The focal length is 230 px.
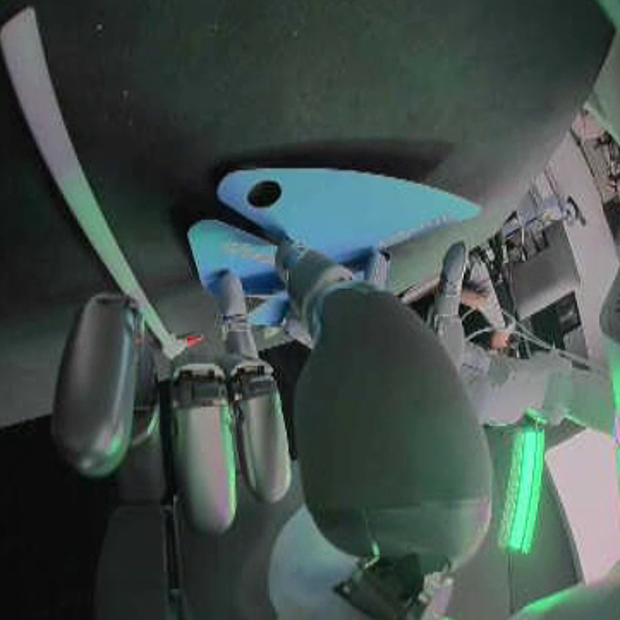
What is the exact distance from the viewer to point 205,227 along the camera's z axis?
0.094 metres

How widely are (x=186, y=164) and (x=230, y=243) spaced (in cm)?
4.5

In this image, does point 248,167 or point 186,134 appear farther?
point 248,167

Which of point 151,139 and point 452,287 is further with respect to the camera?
point 452,287

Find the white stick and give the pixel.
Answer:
(62, 151)

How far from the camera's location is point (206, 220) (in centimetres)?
9.4

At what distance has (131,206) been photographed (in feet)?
0.228

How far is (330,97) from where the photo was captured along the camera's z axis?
7.4 centimetres

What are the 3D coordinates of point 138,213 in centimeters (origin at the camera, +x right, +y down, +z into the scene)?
(-6.7, -3.2, 7.4)

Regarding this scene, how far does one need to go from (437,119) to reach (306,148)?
7.7 centimetres

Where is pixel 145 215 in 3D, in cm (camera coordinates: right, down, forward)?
(-6.6, -3.2, 7.7)

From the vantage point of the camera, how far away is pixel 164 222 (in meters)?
0.086

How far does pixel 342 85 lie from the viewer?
71 millimetres

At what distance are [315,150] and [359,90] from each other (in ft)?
0.095

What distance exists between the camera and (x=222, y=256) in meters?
0.119

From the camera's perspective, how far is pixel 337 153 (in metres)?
0.103

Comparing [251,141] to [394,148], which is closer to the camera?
[251,141]
